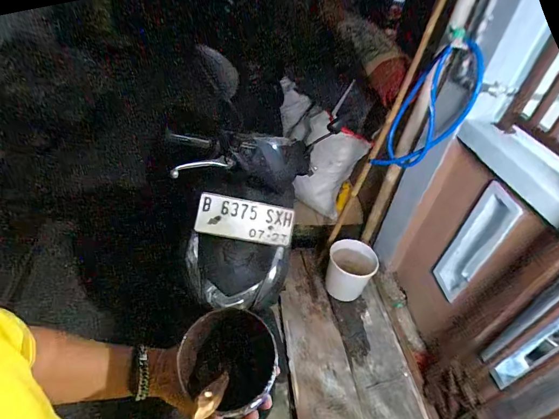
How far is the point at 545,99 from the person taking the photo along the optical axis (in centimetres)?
108.5

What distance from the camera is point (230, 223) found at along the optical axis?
3.120ft

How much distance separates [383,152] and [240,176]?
1.095 meters

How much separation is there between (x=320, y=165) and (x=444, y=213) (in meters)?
0.772

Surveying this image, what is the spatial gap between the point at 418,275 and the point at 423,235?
9.18 inches

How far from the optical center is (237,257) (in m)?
0.982

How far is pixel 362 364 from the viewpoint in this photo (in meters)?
1.549

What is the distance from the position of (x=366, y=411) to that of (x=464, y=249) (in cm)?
80.4

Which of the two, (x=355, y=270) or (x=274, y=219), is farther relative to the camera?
(x=355, y=270)

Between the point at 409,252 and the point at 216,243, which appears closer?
the point at 216,243

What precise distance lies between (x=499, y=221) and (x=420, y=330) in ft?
2.713

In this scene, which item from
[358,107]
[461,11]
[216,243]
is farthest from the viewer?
[358,107]

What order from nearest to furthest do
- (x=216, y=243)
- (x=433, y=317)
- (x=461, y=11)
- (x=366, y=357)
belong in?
(x=216, y=243) → (x=461, y=11) → (x=366, y=357) → (x=433, y=317)

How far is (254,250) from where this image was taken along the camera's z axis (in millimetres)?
978

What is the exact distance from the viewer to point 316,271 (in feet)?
6.301

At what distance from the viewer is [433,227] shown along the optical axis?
1.697 m

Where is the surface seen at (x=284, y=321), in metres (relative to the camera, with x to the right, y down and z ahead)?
(0.023, 0.559, 1.639)

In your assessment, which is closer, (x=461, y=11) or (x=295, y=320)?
(x=461, y=11)

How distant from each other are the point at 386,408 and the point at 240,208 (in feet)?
3.704

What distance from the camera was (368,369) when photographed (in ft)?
5.027

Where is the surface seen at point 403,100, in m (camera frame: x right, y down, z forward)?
(0.593, -0.521, 1.574)

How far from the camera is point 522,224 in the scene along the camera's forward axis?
108.6 cm

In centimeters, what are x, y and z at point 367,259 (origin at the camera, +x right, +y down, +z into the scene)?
(46.9, 26.7, 175.7)
